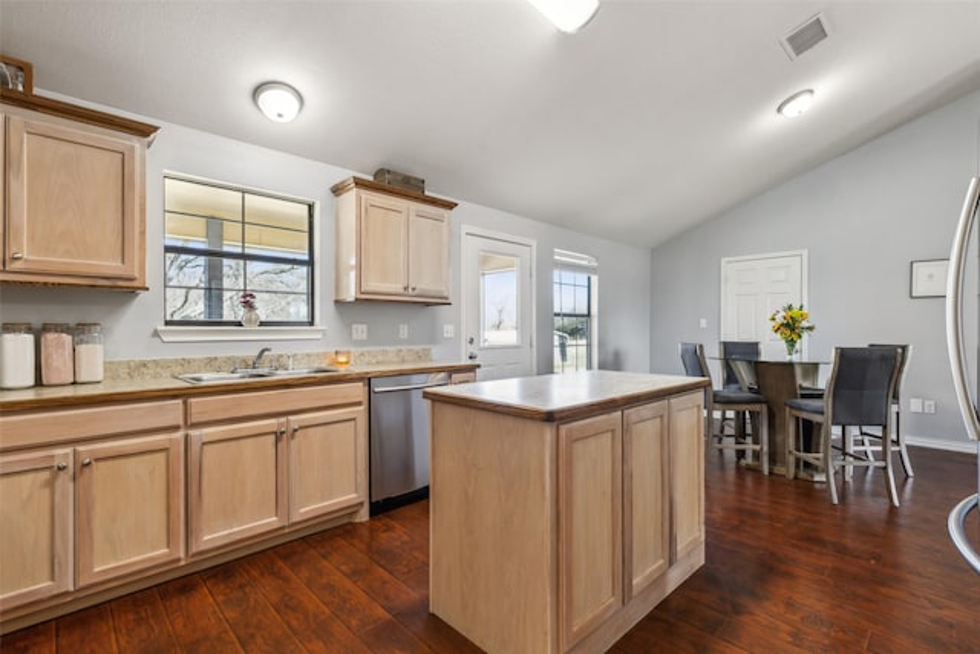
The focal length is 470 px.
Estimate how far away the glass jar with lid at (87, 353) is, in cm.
225.8
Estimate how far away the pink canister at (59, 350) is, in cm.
215.4
